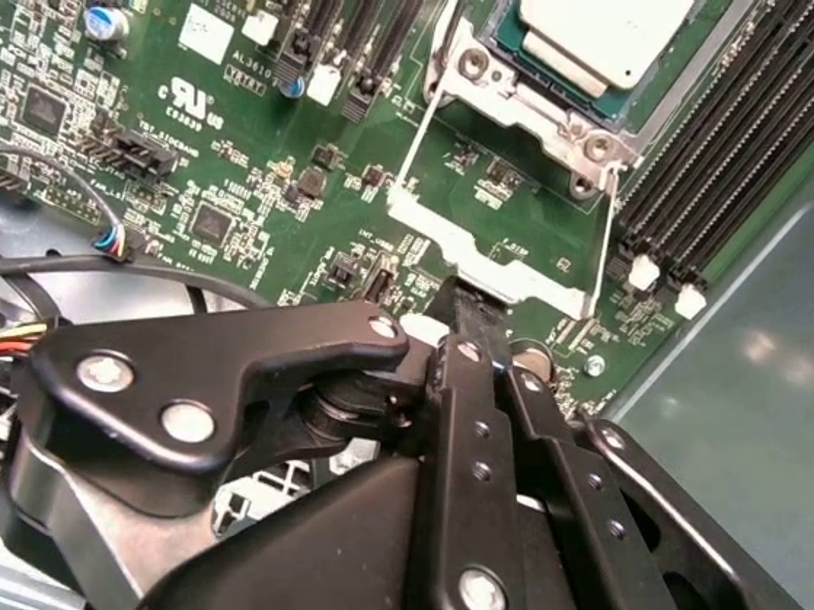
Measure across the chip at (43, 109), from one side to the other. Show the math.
True size ≈ 1.1 cm
Edge pixels: (36, 127), (50, 94)
Size in pixels = √((50 − 36)² + (127 − 94)²) = 36 px
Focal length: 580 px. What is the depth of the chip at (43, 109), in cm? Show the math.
Distance from the camera = focal length × true size / size in pixels = 580 × 1.1 / 36 = 17.7 cm
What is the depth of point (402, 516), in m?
0.078
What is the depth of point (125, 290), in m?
0.218
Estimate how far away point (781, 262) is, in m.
0.185
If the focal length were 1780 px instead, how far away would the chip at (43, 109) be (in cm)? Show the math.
Distance from the camera = focal length × true size / size in pixels = 1780 × 1.1 / 36 = 54.4 cm
